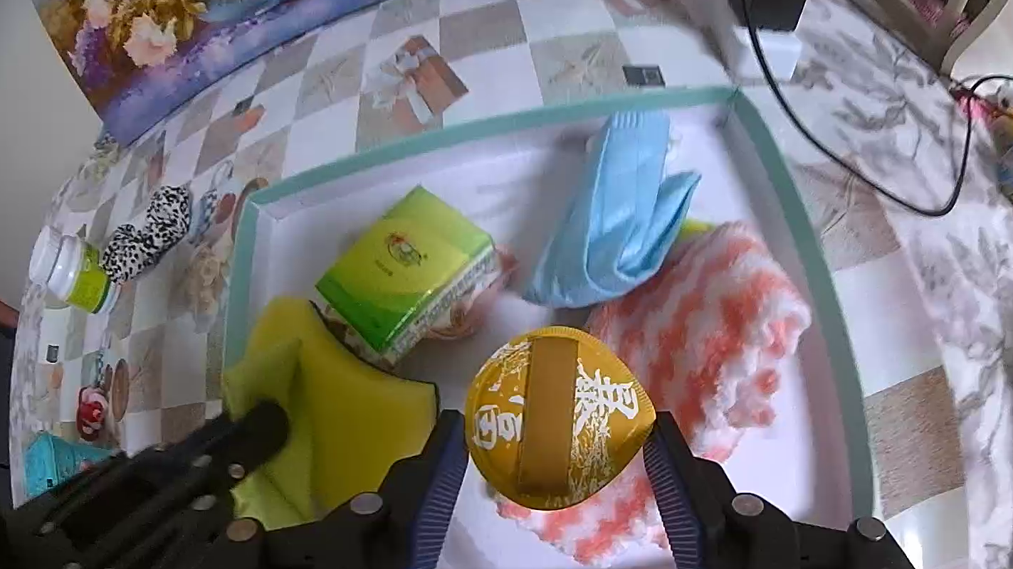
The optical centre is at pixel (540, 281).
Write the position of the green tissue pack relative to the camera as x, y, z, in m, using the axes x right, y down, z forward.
(-0.050, -0.019, 0.164)
